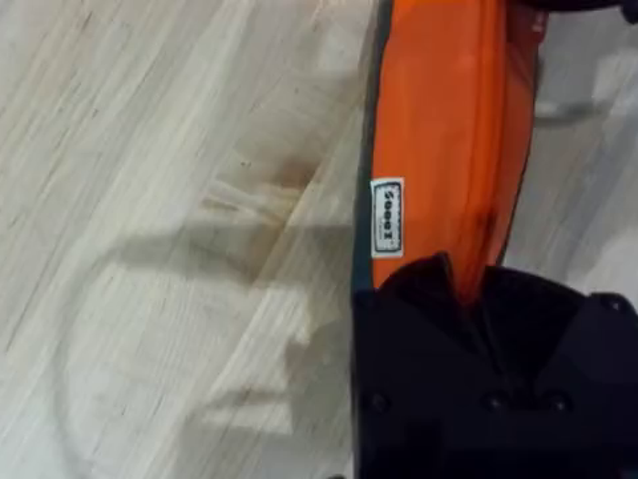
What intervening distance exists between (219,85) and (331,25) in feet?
0.238

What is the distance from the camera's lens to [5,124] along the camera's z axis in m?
0.262

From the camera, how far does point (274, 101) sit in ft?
0.894

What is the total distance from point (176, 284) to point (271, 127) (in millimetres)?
100

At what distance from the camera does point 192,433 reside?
25.5 cm

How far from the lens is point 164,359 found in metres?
0.257

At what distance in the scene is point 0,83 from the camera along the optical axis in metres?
0.263

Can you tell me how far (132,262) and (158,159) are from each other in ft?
0.187

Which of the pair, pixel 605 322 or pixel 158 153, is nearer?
pixel 605 322

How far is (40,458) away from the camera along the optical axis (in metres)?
0.249

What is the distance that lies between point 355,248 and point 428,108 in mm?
87

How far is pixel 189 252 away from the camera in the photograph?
0.263 meters

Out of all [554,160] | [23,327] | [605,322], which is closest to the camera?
[605,322]

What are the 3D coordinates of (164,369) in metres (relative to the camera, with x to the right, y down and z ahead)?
(-0.081, 0.068, 0.257)

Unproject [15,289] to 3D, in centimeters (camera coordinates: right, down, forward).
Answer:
(-15.5, 2.6, 25.5)

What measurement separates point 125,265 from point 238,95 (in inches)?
4.33

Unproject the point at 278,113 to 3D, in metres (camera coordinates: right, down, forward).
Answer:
(-0.022, -0.070, 0.272)

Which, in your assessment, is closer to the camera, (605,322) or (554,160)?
(605,322)

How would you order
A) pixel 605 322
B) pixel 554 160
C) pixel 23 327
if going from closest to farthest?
pixel 605 322 → pixel 23 327 → pixel 554 160

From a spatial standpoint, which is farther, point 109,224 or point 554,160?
point 554,160

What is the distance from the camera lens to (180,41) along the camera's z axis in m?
0.272

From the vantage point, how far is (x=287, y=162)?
0.270m

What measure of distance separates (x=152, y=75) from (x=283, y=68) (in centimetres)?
7.1
